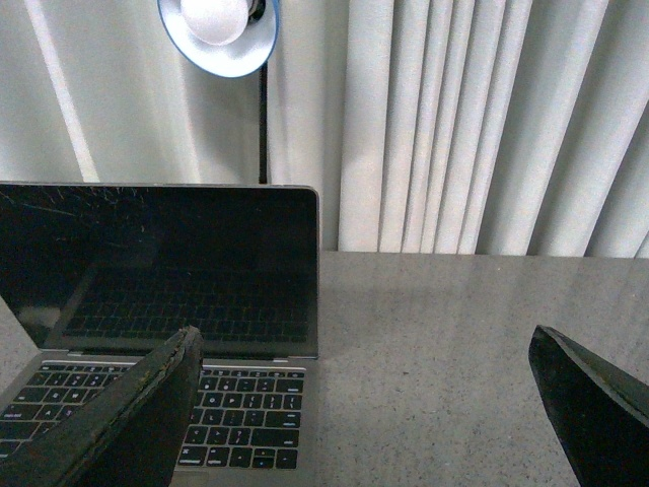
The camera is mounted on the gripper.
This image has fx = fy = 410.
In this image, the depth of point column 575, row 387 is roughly 0.084m.
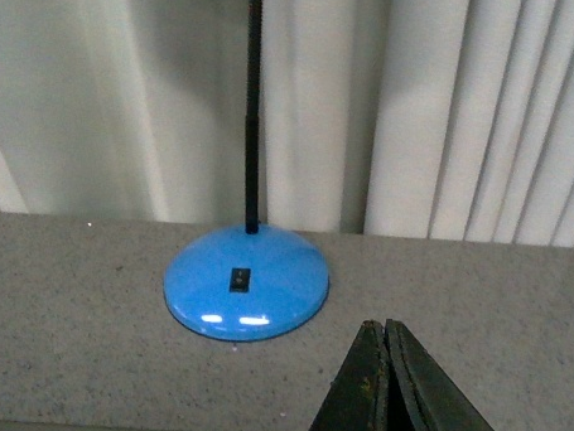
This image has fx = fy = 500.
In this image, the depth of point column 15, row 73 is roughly 0.460m.
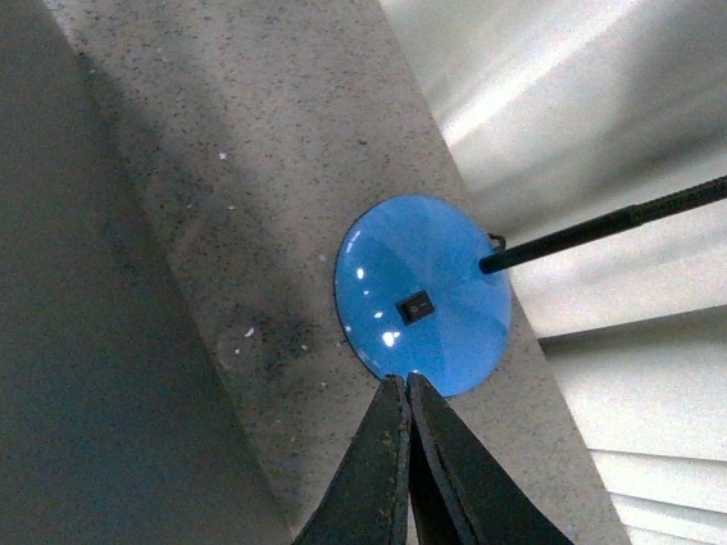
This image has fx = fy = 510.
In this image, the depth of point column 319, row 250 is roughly 0.324m.
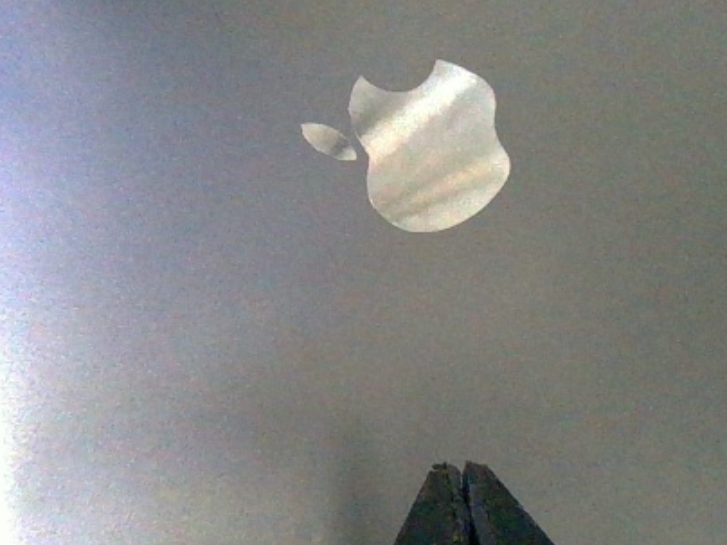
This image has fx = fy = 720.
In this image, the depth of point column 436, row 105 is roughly 0.142m.
